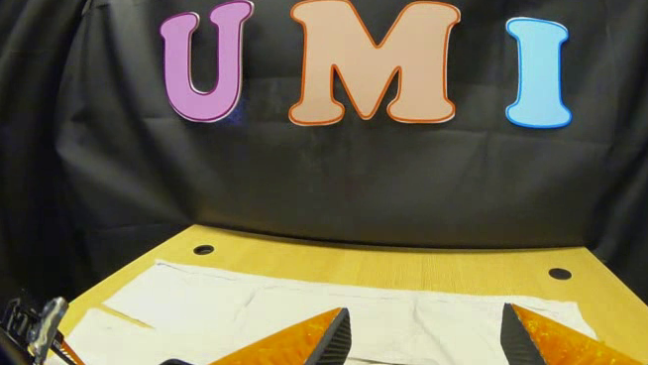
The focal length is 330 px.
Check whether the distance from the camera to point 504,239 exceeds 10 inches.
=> Yes
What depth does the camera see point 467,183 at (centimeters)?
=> ~61.5 centimeters
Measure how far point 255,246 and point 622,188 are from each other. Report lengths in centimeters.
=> ~93.9 centimeters
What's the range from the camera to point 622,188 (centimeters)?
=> ~51.0 centimeters
